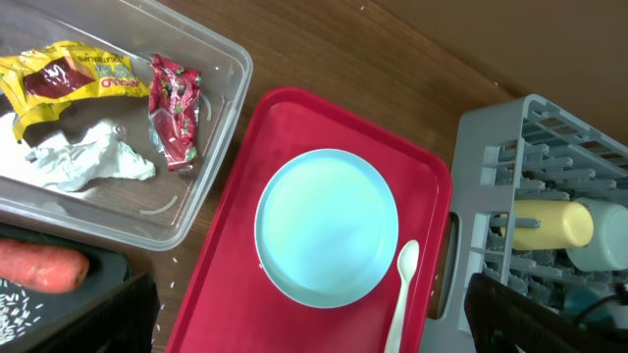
Work out which of the white tissue wad located at column 69, row 165 and the pale blue plate located at column 326, row 217 is closer to the camera. Answer: the white tissue wad
Width across the red wrapper located at column 175, row 84, please. Answer: 44 millimetres
How long is the red wrapper located at column 175, row 84 physically? Answer: 110 millimetres
Which lies at a shorter distance from the camera: the white spoon located at column 408, row 254 or the red wrapper located at column 175, row 84? Answer: the red wrapper
